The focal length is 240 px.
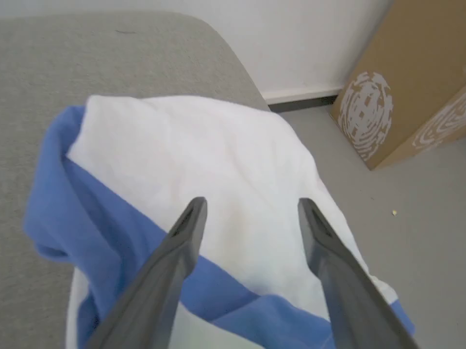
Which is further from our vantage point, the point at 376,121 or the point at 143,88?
the point at 376,121

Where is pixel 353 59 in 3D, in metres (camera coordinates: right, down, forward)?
(0.355, -0.342, 0.672)

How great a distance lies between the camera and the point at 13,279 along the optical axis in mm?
129

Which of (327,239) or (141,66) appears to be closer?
(327,239)

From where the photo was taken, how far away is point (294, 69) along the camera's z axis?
2.087 feet

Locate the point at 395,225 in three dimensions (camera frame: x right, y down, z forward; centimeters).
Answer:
(39.5, 12.5, 54.7)

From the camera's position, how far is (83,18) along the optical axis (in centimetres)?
28.4

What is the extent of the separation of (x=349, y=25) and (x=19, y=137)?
68.5 centimetres

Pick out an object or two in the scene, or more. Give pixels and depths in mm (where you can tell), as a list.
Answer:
- leaning brown cardboard board (429,73): 435 mm
- garment (195,160)

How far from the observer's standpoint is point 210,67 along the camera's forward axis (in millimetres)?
268

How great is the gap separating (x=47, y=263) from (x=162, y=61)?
209 mm

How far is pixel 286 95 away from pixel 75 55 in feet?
1.915

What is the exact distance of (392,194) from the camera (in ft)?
1.949

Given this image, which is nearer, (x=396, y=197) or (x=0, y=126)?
(x=0, y=126)

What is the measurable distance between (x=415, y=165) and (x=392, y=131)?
0.207 m

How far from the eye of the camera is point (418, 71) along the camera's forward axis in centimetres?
45.5

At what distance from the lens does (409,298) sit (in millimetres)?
458

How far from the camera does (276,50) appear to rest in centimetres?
56.7
